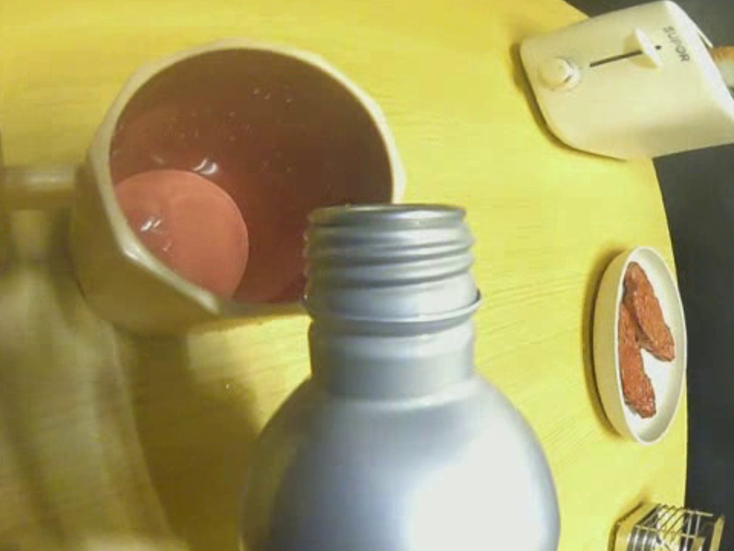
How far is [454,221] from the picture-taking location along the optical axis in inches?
3.26

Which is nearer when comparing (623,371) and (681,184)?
(623,371)

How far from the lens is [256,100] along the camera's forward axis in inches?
6.87

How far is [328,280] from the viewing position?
81 mm

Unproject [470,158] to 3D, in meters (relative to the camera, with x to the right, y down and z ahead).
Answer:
(0.072, -0.102, 0.357)

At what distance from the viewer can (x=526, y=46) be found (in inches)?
16.40

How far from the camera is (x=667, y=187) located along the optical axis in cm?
62.9

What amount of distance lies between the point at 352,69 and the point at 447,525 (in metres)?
0.319

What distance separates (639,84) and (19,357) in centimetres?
45.1

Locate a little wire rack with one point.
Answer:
(665, 545)

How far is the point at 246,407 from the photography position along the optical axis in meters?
0.221

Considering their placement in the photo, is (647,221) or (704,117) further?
(647,221)

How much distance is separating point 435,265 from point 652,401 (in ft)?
1.453

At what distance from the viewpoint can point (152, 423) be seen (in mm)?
196

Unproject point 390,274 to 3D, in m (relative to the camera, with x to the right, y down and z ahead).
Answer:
(0.004, 0.000, 0.077)

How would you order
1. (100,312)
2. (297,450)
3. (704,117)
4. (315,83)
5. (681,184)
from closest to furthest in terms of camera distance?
(297,450) < (315,83) < (100,312) < (704,117) < (681,184)

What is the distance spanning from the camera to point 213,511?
0.197 metres

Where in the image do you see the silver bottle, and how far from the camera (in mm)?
(401, 504), 68 mm

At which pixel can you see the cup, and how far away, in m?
(227,192), 0.235 m

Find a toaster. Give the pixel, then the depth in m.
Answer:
[639,84], 0.337 m

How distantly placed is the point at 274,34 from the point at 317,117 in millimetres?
162
